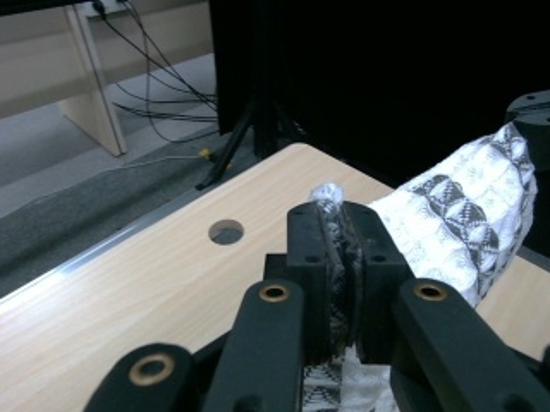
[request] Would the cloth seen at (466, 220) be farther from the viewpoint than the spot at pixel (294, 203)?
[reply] no
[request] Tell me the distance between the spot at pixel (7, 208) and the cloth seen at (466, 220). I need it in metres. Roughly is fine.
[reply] 1.69 metres
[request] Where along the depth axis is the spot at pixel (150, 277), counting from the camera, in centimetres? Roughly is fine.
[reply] 47 centimetres
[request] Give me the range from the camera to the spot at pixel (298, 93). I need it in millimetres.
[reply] 1455 millimetres
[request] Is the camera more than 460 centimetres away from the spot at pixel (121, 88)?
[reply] no
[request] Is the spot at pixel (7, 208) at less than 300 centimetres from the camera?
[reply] yes
